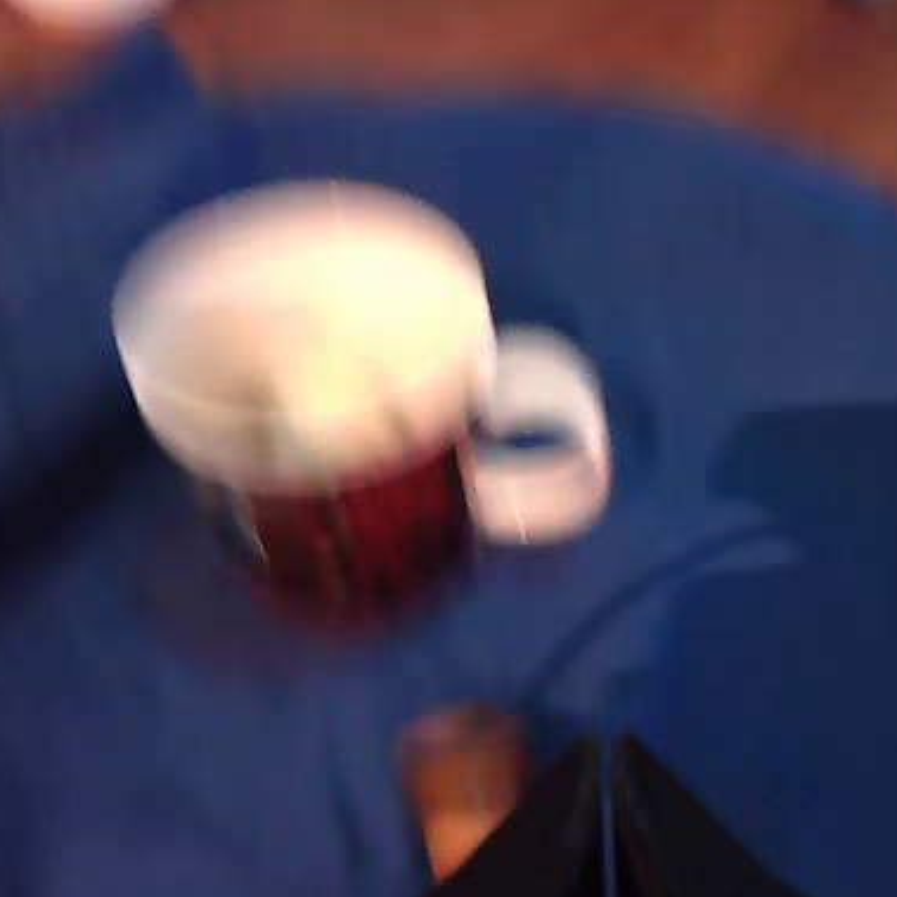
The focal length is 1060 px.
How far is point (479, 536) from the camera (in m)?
0.291
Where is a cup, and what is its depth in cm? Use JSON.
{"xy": [320, 365], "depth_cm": 27.5}
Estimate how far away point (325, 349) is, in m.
0.274
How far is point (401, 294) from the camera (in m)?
0.262
